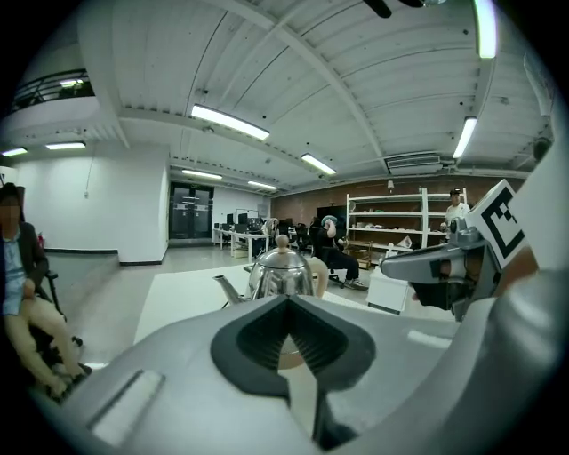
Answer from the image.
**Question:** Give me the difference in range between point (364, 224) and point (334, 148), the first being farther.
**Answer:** 0.63 m

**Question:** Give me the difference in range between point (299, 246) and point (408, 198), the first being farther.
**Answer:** 2.39 m

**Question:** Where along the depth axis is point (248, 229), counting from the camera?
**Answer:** 3.22 m

